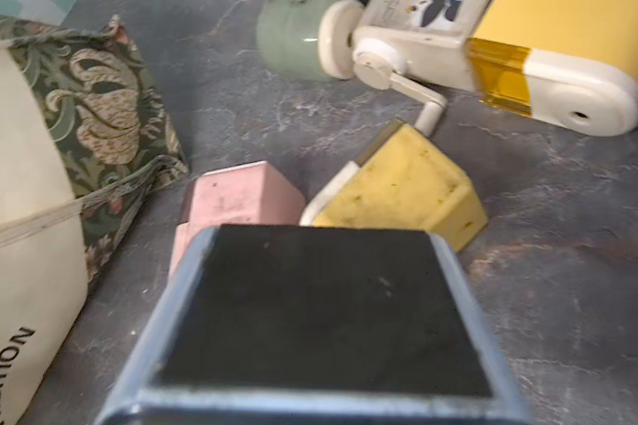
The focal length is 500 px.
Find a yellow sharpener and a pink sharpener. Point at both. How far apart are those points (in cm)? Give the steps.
Yellow sharpener: at (569, 29), depth ≈ 24.8 cm
Pink sharpener: at (247, 193), depth ≈ 29.2 cm
Gap in the image plane ≈ 18.2 cm
Depth gap = 29.2 - 24.8 = 4.4 cm
Total distance = √(gap in the image plane² + depth gap²) = √(18.2² + 4.4²) = 18.7 cm
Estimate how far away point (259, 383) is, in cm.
6.3
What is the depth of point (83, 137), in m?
0.336
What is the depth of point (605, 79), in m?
0.231
